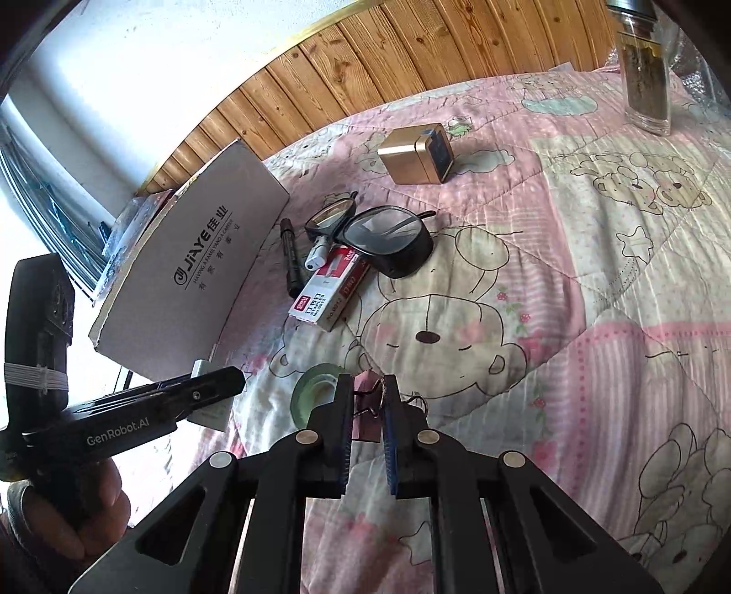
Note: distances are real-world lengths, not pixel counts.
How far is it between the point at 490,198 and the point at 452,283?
0.09 meters

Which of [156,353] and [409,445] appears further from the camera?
[156,353]

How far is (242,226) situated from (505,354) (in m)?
0.30

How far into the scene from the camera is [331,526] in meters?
0.12

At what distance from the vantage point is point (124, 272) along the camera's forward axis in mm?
331

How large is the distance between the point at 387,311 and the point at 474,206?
0.11 meters

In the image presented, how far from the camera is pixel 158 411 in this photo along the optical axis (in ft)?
0.31

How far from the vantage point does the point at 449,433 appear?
0.411ft

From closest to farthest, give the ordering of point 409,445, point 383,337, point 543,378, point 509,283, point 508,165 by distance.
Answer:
1. point 409,445
2. point 543,378
3. point 509,283
4. point 383,337
5. point 508,165

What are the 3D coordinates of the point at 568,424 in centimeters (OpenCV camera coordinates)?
(9.4, 5.3, 9.7)

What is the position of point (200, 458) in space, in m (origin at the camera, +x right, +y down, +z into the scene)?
(-0.145, 0.131, 0.191)

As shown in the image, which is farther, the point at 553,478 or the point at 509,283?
the point at 509,283

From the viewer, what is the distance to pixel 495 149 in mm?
223

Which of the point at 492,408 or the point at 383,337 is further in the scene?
the point at 383,337

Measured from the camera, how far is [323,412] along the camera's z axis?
0.09 meters

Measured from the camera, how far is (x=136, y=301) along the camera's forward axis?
0.19 metres

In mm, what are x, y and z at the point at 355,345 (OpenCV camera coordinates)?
(-6, 23, 182)

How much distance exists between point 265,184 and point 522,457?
38.7 cm

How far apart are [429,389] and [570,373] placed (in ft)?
0.25

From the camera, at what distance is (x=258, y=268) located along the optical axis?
1.007 ft

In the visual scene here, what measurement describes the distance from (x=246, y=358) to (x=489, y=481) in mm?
219

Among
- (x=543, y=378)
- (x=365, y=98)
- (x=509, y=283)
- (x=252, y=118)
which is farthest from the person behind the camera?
(x=252, y=118)

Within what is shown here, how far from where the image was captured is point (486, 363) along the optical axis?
5.29 inches
